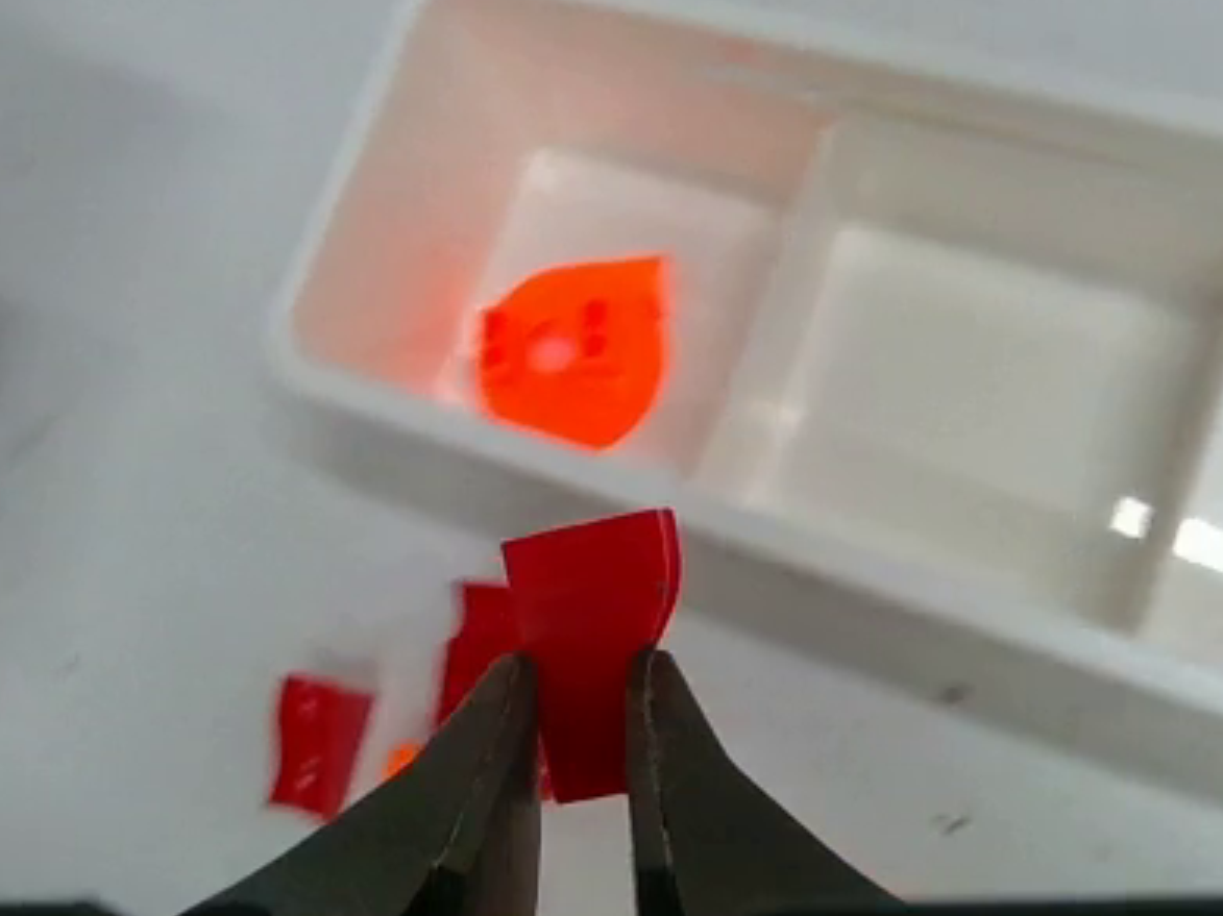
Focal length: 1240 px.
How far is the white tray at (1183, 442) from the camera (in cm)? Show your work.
True span ≈ 12.1 cm
Edge pixels: (925, 691), (1053, 82)
Span in pixels = √((1053 − 925)² + (691 − 82)²) = 622 px
Distance from the camera = focal length × true span ÷ span in pixels = 1240 × 12.1 ÷ 622 = 24.1 cm
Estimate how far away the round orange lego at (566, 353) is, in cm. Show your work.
True span ≈ 4.3 cm
Edge pixels: (480, 353), (664, 353)
Span in pixels = 664 − 480 = 184 px
Distance from the camera = focal length × true span ÷ span in pixels = 1240 × 4.3 ÷ 184 = 29.0 cm
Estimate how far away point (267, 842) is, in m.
0.29
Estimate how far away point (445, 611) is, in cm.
28.7
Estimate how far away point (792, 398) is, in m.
0.27
